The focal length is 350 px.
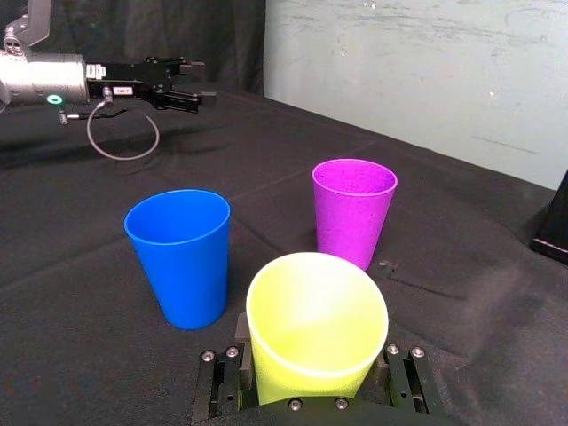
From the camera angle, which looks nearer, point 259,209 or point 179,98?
point 259,209

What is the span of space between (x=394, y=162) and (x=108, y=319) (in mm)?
398

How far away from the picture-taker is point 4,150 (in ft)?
1.672

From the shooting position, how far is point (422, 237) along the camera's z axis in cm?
33.7

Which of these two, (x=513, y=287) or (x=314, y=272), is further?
(x=513, y=287)

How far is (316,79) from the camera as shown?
1026 mm

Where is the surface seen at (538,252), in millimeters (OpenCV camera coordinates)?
(230, 31, 318)

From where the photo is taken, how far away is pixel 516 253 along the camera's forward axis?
1.041ft

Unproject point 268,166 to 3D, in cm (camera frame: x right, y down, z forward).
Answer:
(-2.6, -7.1, 47.4)

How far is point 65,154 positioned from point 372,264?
0.461 meters

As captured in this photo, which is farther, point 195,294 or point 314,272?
point 195,294

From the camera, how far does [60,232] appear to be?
1.109 feet

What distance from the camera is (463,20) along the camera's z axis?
670mm

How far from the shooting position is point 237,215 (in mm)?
368

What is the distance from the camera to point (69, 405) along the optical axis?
0.640ft

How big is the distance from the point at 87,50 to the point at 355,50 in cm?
61.9

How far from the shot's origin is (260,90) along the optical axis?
1074 mm

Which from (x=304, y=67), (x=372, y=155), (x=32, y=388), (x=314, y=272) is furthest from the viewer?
(x=304, y=67)

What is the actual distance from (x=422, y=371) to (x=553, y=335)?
0.518 feet

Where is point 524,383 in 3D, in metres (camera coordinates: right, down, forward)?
(0.143, 0.100, 0.209)

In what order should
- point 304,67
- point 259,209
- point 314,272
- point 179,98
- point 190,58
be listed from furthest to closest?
point 304,67, point 190,58, point 179,98, point 259,209, point 314,272

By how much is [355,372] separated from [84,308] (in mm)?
216

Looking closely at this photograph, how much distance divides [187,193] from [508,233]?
1.009 ft
